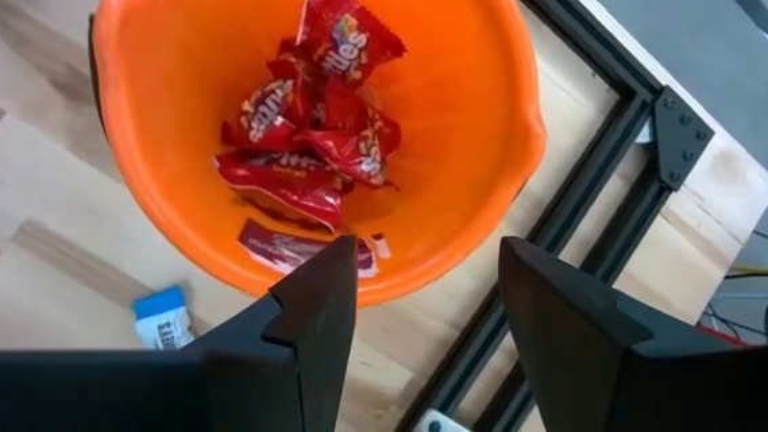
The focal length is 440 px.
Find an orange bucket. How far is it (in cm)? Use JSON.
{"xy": [509, 69], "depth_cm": 19.1}
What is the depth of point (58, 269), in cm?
26.5
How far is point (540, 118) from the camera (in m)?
0.183
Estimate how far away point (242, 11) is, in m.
0.210
